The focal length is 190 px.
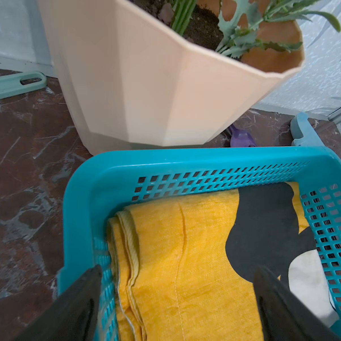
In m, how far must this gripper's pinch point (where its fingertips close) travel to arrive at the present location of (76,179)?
0.078

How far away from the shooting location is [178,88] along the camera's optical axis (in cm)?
10.1

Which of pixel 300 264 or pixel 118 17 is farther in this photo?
pixel 300 264

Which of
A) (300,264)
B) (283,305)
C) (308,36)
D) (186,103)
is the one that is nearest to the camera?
(283,305)

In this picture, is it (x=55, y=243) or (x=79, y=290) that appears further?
(x=55, y=243)

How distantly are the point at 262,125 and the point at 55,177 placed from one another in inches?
15.70

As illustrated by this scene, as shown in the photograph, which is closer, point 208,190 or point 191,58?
point 191,58

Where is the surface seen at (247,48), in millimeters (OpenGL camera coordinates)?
(69, 101, -167)

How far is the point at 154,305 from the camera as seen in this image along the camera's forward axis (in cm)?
16.9

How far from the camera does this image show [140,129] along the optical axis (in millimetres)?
139

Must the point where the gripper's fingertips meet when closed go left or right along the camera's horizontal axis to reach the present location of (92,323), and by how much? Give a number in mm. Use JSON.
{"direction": "left", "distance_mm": 39}

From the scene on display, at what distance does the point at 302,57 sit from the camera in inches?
5.19

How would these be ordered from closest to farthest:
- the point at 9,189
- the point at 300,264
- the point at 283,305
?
the point at 283,305
the point at 9,189
the point at 300,264

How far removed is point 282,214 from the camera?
0.265m

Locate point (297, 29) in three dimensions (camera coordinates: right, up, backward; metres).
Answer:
(0.107, 0.111, -0.156)

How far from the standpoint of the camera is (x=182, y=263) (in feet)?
0.601

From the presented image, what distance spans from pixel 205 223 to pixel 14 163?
0.668 ft

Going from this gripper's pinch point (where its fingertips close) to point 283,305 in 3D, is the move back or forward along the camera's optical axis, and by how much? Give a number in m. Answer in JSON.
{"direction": "back", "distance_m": 0.028}

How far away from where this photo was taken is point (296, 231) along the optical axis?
26.8 cm

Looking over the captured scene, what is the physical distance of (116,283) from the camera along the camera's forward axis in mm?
156

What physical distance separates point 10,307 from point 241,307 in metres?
0.222

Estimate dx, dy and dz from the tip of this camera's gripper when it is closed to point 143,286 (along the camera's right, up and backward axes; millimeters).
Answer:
(-25, -43, -70)

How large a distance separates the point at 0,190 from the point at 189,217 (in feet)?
0.600

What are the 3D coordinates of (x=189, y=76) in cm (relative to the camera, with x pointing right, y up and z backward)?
(1.0, 4.4, -9.4)

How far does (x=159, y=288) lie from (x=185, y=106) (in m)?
0.151

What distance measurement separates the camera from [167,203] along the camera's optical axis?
7.05 inches

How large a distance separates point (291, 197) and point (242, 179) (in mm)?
116
